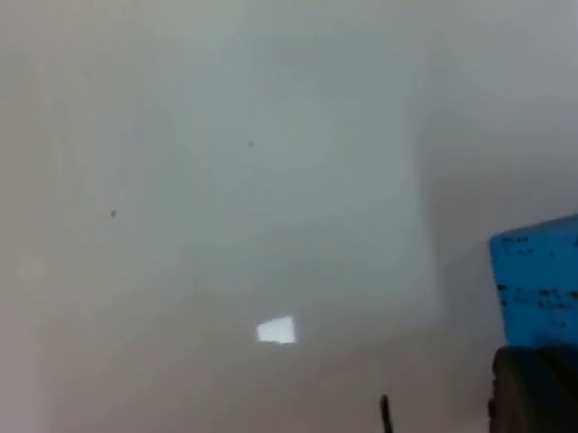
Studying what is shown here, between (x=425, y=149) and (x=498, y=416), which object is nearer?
(x=498, y=416)

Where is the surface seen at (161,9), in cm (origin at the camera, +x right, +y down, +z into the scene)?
(-2.5, -4.0, 12.2)

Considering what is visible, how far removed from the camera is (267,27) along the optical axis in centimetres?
12.9

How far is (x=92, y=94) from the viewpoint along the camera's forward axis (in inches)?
4.56

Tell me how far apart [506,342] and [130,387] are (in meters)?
0.080

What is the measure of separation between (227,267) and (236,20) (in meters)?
0.050

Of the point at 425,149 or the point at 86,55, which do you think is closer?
the point at 86,55

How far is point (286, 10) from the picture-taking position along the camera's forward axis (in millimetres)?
131

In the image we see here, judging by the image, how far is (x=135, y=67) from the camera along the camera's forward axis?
0.390 ft

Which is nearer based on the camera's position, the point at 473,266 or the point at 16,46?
the point at 16,46

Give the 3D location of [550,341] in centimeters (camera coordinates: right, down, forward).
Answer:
(4.9, 2.3, 11.6)

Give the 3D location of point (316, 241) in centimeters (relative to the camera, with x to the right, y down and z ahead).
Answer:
(0.6, 0.5, 12.9)

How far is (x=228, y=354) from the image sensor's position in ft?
0.396

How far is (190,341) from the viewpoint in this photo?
118 millimetres

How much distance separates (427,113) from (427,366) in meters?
0.056

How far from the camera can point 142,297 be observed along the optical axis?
0.116m

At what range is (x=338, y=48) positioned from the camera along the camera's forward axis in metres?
0.134

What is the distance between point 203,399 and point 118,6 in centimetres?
7.7

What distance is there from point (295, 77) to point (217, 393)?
0.066 metres

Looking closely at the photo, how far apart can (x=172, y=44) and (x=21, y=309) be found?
0.057 meters

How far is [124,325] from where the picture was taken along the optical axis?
0.115 m
